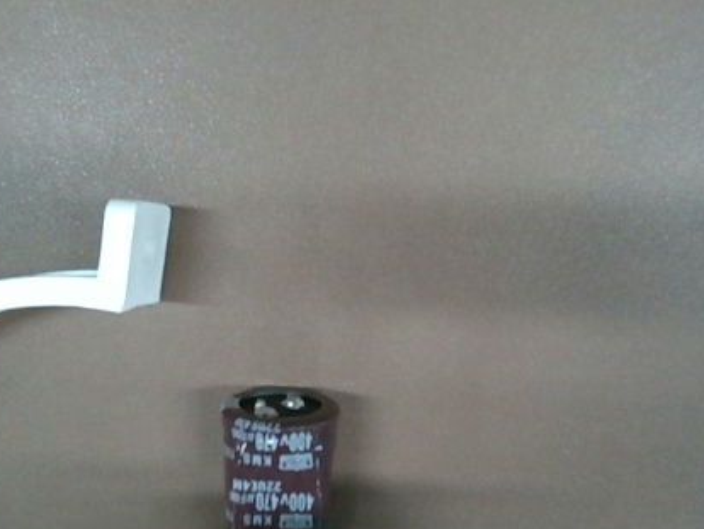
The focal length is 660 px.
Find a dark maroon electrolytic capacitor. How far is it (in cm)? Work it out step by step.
Position in the image: (274, 514)
Edges: (227, 515), (325, 515)
Span in pixels = 325 − 227 = 98 px
Real span ≈ 2.4 cm
Depth = focal length × real span / span in pixels = 660 × 2.4 / 98 = 16.2 cm
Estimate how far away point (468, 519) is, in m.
0.192
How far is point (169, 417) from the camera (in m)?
0.184
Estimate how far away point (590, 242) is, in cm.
17.2
